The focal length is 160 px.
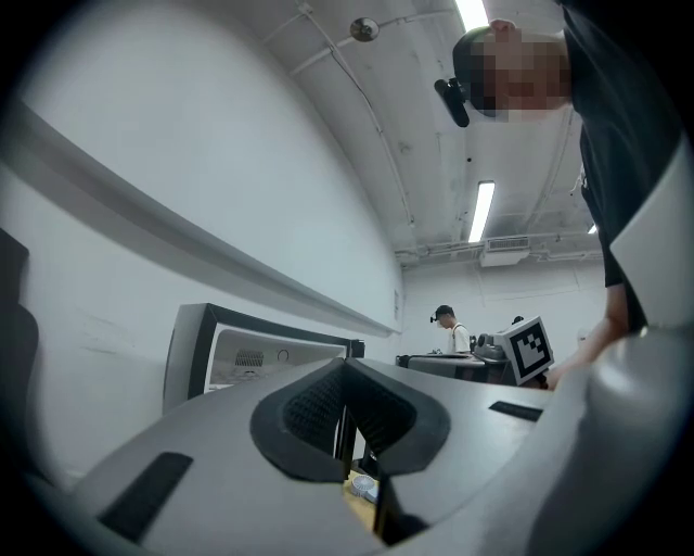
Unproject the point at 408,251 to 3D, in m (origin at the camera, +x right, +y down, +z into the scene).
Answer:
(1.318, -0.546, 3.250)

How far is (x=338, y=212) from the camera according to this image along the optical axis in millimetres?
1394

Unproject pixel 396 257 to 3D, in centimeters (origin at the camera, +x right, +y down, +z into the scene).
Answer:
(111.3, -42.7, 343.2)

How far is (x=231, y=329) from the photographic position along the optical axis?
0.210 meters

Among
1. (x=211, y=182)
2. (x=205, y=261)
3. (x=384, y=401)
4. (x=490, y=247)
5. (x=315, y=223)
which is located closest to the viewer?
(x=384, y=401)

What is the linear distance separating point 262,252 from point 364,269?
1.225m

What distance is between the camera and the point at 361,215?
6.159 feet

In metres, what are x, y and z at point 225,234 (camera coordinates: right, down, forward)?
(-0.471, -0.172, 0.549)

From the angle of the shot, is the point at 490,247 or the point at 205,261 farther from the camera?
the point at 490,247

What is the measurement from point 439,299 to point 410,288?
0.693 meters

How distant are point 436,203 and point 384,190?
0.914m

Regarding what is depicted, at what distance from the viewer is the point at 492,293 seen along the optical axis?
2707mm

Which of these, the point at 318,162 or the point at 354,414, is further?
the point at 318,162

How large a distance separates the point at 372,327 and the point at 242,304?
1758 millimetres

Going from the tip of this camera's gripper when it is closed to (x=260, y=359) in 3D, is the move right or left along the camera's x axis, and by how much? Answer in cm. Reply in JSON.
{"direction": "left", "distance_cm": 26.2}

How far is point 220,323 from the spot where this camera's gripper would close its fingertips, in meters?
0.206

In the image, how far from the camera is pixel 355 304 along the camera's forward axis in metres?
1.493

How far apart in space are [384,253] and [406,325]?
172.2 cm

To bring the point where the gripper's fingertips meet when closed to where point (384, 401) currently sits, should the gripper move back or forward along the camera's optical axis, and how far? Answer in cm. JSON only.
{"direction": "back", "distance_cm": 4.3}

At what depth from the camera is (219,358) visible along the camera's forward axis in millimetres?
331

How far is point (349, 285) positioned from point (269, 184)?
0.988m

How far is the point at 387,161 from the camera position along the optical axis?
169.4 centimetres

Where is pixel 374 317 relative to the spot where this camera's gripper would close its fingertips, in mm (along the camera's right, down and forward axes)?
(350, 429, 1807)

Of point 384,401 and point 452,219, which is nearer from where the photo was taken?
point 384,401

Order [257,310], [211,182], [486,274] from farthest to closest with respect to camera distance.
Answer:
[486,274]
[257,310]
[211,182]

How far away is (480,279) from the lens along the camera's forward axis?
293.3cm

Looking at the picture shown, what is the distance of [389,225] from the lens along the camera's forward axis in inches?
105.06
